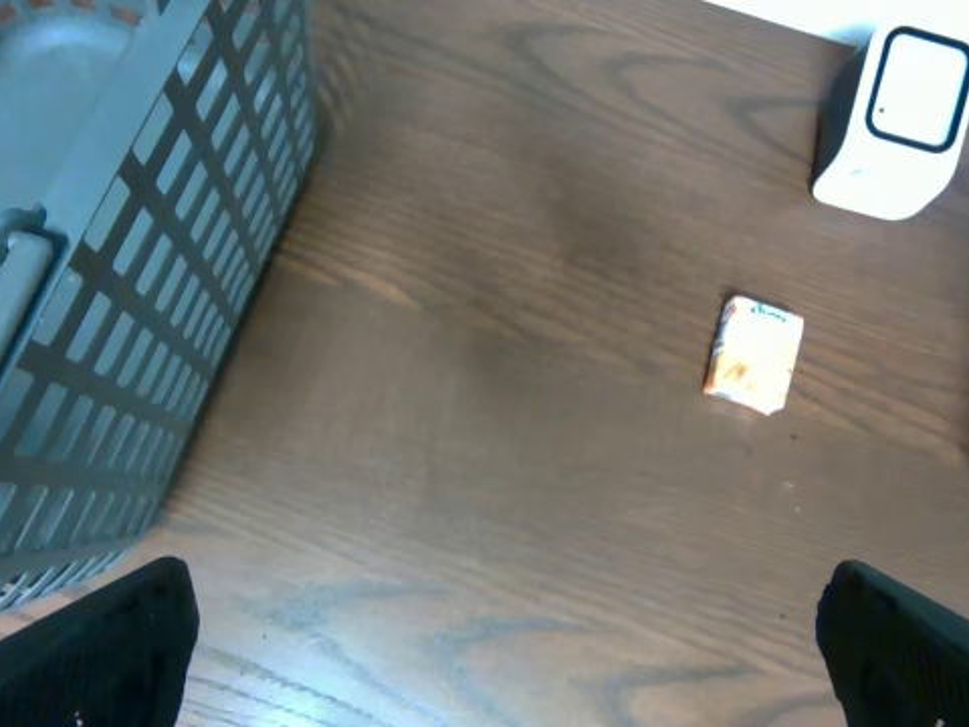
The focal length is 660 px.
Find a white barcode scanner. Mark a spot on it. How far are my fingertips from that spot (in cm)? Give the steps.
Where the fingertips would meet: pixel (495, 596), depth ~ 9.5 cm
White barcode scanner: pixel (895, 112), depth ~ 48.0 cm
Ahead = object depth - fingertip depth = 48.0 - 9.5 = 38.5 cm
Right of the fingertips ~ 29.1 cm
Down from the fingertips ~ -22.0 cm
Straight-line distance = sqrt(ahead**2 + right**2 + down**2) = sqrt(38.5**2 + 29.1**2 + (-22.0)**2) = 53.0 cm
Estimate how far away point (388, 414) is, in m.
0.457
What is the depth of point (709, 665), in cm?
43.6
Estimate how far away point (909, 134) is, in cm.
48.1
